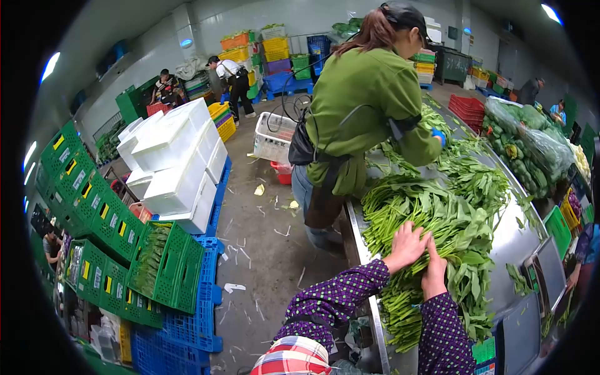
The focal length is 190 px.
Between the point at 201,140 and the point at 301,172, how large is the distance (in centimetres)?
148.5

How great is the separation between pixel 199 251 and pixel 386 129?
1599mm

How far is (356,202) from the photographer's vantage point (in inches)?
31.04

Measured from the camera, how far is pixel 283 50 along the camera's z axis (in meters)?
4.107

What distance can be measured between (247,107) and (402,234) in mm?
3752

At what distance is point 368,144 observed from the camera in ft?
1.943

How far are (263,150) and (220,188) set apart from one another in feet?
2.426

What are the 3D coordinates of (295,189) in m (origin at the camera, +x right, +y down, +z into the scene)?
(-0.084, 0.031, 0.792)

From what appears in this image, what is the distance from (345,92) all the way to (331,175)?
28.0 cm

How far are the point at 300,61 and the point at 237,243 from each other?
4.369 m

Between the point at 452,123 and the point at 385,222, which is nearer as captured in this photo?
the point at 385,222

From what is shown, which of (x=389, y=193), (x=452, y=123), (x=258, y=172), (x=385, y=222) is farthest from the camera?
(x=258, y=172)

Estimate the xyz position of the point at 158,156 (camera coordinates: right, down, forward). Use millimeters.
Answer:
(-1315, -215, 1192)

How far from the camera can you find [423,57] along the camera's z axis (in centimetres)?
373.9

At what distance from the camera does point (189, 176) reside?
1410mm

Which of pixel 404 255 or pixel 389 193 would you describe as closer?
pixel 404 255

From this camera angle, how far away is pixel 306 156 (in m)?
0.665

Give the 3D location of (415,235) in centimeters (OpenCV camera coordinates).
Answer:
(25.0, 13.4, 42.1)

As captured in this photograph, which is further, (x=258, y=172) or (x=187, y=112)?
(x=258, y=172)

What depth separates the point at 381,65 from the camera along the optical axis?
0.419 m

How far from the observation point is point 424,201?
534 mm

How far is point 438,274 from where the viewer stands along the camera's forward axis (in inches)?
12.78

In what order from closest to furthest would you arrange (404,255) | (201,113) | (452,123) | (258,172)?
1. (404,255)
2. (452,123)
3. (201,113)
4. (258,172)
